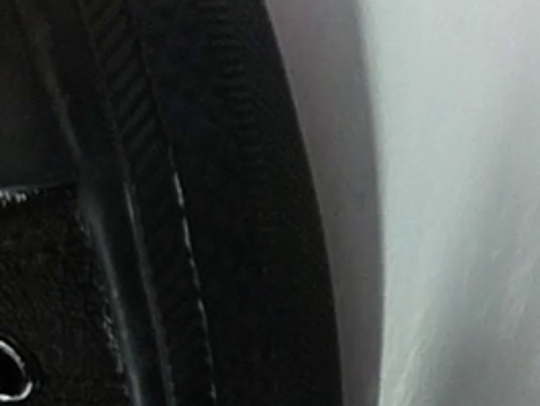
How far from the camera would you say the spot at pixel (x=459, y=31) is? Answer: Around 7.8cm
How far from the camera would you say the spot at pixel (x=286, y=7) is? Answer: Around 9.5cm
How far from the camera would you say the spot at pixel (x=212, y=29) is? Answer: Around 7.3cm
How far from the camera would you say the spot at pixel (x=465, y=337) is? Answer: Around 8.1cm
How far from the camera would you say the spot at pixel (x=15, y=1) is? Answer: Around 6.9cm
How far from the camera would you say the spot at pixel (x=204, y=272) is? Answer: Around 7.0cm
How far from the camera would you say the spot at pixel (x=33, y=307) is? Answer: Around 7.6cm
